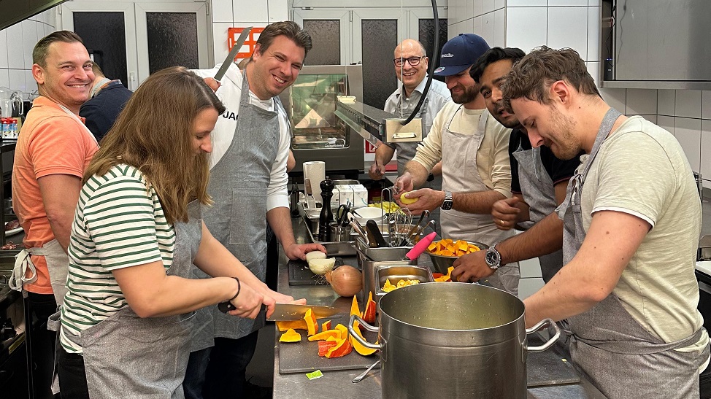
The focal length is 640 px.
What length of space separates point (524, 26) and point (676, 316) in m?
2.99

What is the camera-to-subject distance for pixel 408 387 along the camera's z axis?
3.75 feet

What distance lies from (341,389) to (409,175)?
5.96 feet

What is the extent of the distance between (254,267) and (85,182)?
1214 mm

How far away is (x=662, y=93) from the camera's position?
13.0ft

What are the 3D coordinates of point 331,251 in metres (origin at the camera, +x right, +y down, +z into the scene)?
(-0.10, 0.22, 2.78)

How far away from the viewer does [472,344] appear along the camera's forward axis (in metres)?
1.09

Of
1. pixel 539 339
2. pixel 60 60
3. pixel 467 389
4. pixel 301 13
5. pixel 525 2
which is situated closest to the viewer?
pixel 467 389

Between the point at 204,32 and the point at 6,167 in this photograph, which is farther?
the point at 204,32

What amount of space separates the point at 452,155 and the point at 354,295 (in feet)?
4.04

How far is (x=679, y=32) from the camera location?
10.6 ft

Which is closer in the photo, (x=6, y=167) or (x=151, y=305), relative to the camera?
(x=151, y=305)

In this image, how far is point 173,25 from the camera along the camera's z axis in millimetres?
5910

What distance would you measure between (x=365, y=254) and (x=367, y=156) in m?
3.99

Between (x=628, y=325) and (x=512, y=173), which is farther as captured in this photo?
(x=512, y=173)

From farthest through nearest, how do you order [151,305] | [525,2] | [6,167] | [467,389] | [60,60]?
1. [525,2]
2. [6,167]
3. [60,60]
4. [151,305]
5. [467,389]

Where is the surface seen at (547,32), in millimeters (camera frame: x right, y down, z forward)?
(1240, -1078, 4156)

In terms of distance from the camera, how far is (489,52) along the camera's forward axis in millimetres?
2467

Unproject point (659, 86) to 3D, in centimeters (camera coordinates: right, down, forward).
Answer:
(162, -60, 343)

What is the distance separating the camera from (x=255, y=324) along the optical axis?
264cm

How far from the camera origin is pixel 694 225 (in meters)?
1.52

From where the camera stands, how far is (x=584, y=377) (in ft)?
5.07

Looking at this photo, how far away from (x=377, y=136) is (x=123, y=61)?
14.9ft
